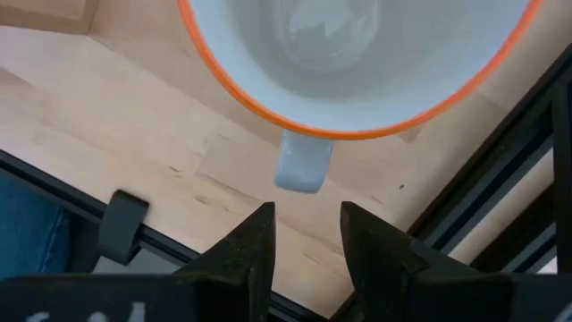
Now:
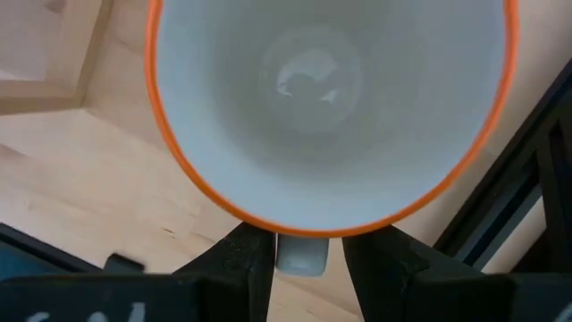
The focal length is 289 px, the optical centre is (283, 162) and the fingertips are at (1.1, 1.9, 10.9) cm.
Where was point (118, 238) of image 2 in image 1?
[122, 174]
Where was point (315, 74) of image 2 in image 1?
out of view
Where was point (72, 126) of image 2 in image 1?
[78, 53]
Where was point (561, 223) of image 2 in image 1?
[566, 180]
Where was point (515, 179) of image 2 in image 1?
[520, 138]
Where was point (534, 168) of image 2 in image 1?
[546, 121]
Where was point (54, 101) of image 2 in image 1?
[61, 21]
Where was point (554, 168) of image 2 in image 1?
[569, 121]
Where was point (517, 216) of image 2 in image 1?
[521, 171]
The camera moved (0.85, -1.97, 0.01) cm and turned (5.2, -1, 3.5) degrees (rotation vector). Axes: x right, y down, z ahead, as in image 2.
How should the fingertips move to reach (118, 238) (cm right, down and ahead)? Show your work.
Match in image 1: (122, 174)
Lens distortion: small
With the camera's turn undone = (122, 174) rotated by (-5.2, 1, -3.5) degrees = (129, 210)
Disparity in y = 210 - 238 = -28 px
Pixels from centre = 210 - 162 = 48 px
Depth = (focal length * move down - pixels from centre * move ahead) / disparity = (289 * (-1.97) - 48 * 0.01) / (-28) = (-569.33 - 0.48) / (-28) = -569.81 / (-28) = 20.4 cm
Right of the camera ~ -11.9 cm
Down from the camera ~ 5.4 cm
From the fingertips = (right, down, depth) - fingertips = (-11.9, 5.4, 20.4) - (1.1, 1.9, 10.9) = (-13.0, 3.5, 9.5) cm
Between the fingers? no
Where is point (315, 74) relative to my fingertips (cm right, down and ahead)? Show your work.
Match in image 1: out of view, so can't triangulate
Estimated depth ~ 11.8 cm
Right of the camera = (x - centre x) * depth / focal length = (315 - 283) * 11.8 / 289 = 1.3 cm
Down from the camera = (y - centre y) * depth / focal length = (74 - 162) * 11.8 / 289 = -3.6 cm
From the fingertips = (right, down, depth) - fingertips = (1.3, -3.6, 11.8) - (1.1, 1.9, 10.9) = (0.2, -5.5, 0.9) cm
Between the fingers? no
